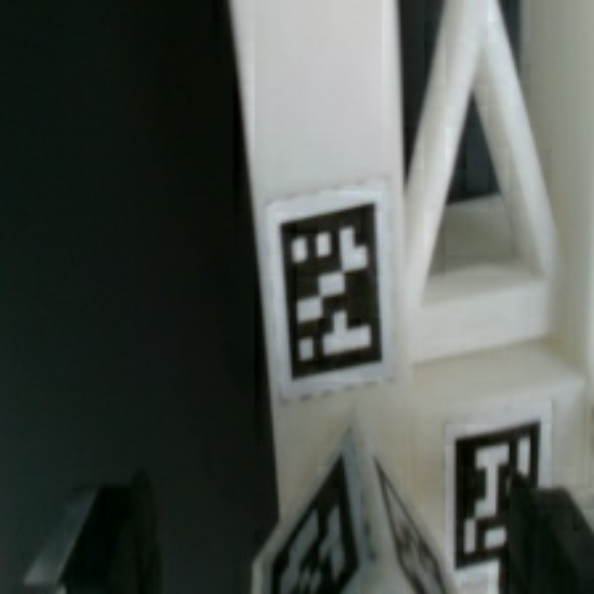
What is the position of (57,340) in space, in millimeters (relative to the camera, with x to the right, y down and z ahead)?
(-115, 13, 198)

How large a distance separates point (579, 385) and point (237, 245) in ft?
0.45

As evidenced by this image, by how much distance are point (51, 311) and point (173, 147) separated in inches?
2.89

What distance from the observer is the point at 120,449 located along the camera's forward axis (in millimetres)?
210

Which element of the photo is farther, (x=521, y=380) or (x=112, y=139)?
(x=112, y=139)

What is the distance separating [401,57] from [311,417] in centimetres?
12.0

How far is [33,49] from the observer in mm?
174

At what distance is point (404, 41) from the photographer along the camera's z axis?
0.590 ft

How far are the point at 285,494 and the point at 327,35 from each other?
0.06 meters

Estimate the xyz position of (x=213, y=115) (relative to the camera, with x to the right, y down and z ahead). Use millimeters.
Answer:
(-38, -44, 184)

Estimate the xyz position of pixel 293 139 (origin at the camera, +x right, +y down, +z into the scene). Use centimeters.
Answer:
(-0.2, -1.8, 8.5)

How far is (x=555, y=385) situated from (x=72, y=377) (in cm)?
19.9

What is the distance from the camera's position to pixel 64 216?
7.40 inches

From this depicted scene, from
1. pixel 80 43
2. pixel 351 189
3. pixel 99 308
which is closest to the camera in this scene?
pixel 351 189

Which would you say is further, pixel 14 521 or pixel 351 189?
pixel 14 521

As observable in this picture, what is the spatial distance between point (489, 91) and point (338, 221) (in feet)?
0.13

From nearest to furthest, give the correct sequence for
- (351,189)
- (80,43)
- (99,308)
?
(351,189), (80,43), (99,308)

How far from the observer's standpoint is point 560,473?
10.0 centimetres

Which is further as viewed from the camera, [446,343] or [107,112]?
[107,112]

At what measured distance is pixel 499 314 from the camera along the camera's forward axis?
10.2 cm

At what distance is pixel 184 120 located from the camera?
0.18 metres

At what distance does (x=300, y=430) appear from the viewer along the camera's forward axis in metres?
0.10

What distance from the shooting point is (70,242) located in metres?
0.19
